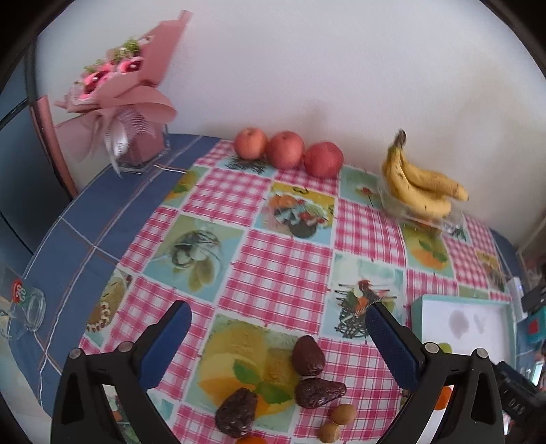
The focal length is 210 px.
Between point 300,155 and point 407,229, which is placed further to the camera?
point 300,155

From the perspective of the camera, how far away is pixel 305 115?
39.4cm

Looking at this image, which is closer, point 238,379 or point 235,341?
point 238,379

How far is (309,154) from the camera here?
37.5cm

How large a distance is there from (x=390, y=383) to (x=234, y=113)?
1.926ft

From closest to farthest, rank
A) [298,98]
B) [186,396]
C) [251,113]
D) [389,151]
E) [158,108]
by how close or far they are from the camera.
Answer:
[186,396], [158,108], [389,151], [298,98], [251,113]

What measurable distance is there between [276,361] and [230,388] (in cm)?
6.0

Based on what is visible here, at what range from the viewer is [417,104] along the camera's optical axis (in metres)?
0.290

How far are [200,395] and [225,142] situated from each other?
506 millimetres

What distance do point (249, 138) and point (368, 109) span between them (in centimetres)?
25.8

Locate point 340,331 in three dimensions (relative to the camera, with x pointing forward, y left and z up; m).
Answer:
(0.226, -0.077, -0.109)

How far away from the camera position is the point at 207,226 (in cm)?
30.2

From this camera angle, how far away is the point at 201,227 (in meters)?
0.301

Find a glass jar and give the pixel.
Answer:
(24, 307)

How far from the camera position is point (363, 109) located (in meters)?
0.346

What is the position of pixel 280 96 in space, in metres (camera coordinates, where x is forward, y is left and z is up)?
(0.375, -0.009, 0.311)

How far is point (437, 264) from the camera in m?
0.286

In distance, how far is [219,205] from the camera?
32.7 cm

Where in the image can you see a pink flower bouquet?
[119, 88]
